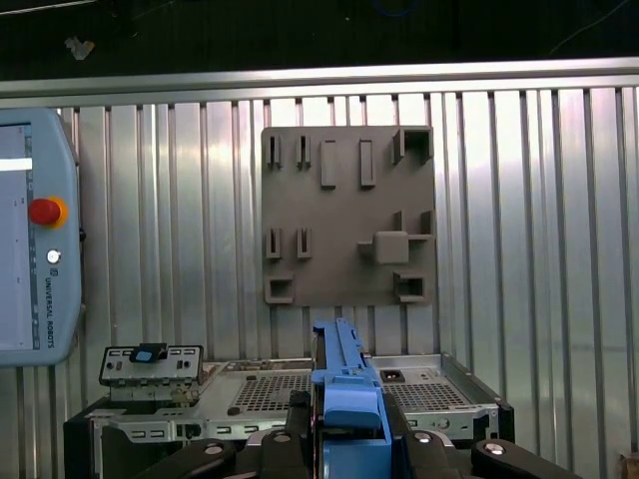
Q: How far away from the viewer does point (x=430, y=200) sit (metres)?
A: 0.478
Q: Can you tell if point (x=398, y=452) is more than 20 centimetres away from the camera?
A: No.
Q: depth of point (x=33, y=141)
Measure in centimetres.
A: 44.6
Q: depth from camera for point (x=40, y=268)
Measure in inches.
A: 17.4
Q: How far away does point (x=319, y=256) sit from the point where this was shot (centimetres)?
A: 47.5
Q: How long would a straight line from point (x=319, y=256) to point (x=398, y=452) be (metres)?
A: 0.364
